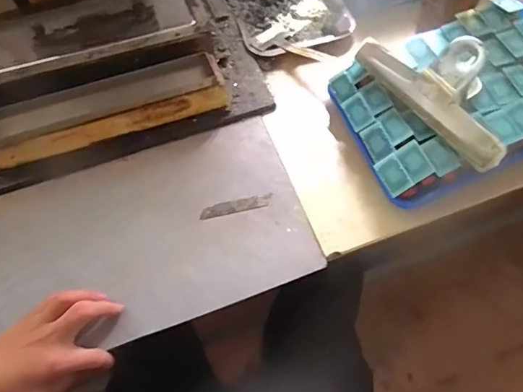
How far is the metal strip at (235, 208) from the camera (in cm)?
55.6
